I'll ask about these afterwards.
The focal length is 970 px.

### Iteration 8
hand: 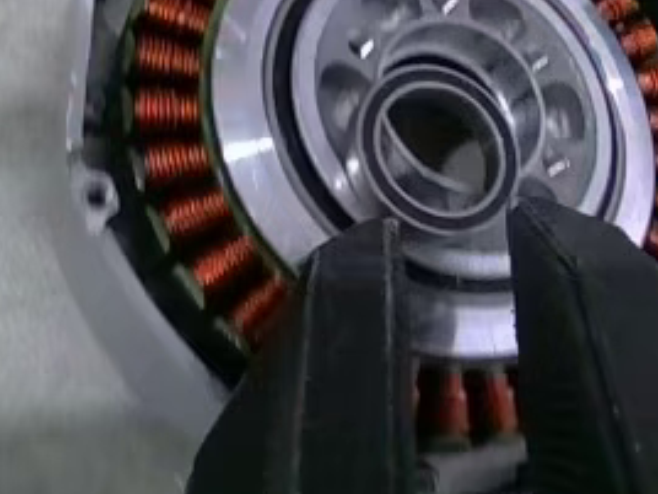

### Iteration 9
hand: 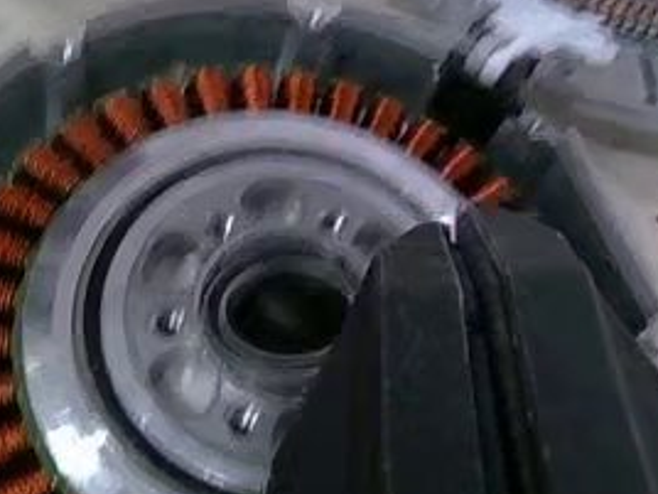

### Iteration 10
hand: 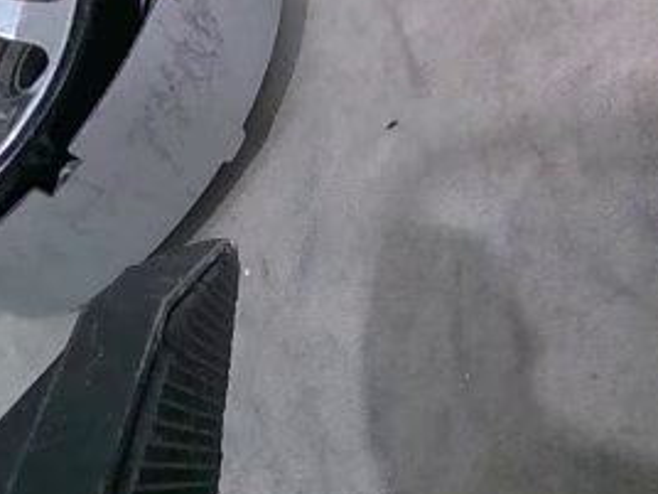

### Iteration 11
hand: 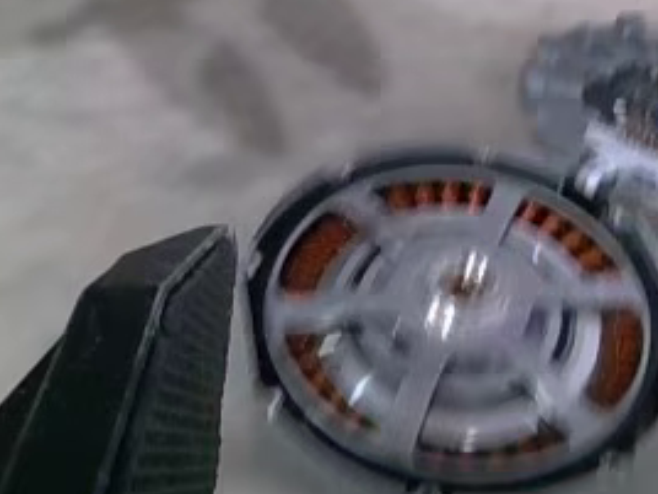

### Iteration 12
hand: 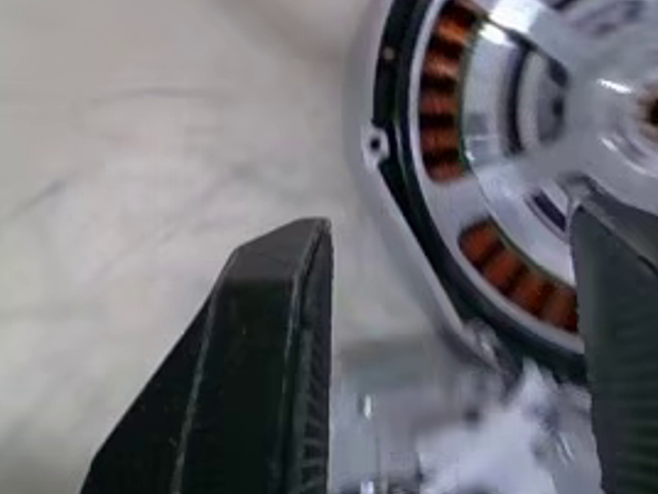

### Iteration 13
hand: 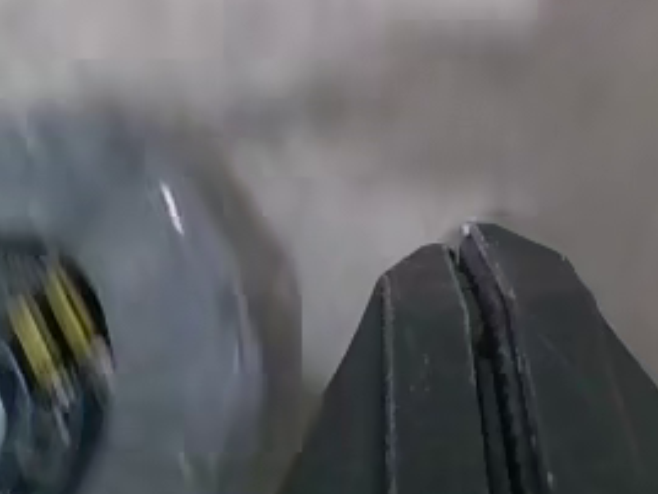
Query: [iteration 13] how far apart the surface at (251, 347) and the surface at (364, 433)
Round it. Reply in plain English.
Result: The estimated distance from the surface at (364, 433) to the surface at (251, 347) is 6 centimetres.
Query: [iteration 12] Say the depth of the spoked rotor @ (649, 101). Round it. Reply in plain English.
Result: The photo places the spoked rotor @ (649, 101) at a depth of 17 centimetres.
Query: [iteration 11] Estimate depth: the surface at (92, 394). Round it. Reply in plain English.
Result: Looking through the camera, the surface at (92, 394) is about 7 centimetres away.
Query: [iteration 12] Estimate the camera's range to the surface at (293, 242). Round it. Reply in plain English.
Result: The camera is separated from the surface at (293, 242) by 9 centimetres.
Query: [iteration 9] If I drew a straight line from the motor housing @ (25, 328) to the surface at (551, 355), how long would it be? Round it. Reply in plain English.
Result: The motor housing @ (25, 328) and the surface at (551, 355) sit about 6 centimetres from each other.
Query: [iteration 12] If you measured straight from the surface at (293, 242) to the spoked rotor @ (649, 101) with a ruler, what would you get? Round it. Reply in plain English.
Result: The 3D distance between the surface at (293, 242) and the spoked rotor @ (649, 101) comes to 10 centimetres.
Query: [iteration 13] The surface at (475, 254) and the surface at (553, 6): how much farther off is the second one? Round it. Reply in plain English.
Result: The surface at (553, 6) sits deeper in the scene than the surface at (475, 254), by 4 centimetres.
